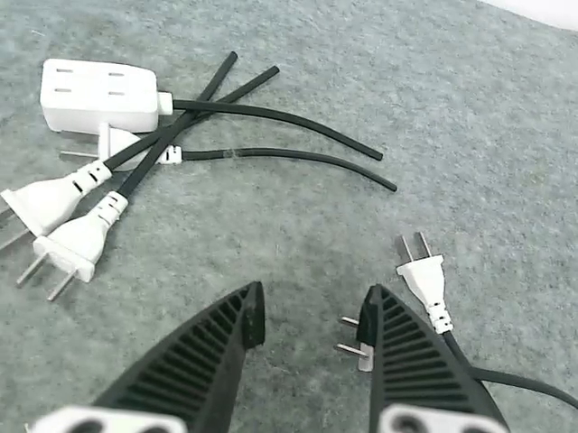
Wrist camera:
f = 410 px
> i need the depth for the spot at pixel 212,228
199 millimeters.
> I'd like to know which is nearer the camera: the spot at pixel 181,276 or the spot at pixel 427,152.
The spot at pixel 181,276.
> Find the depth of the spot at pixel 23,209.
161 millimeters.
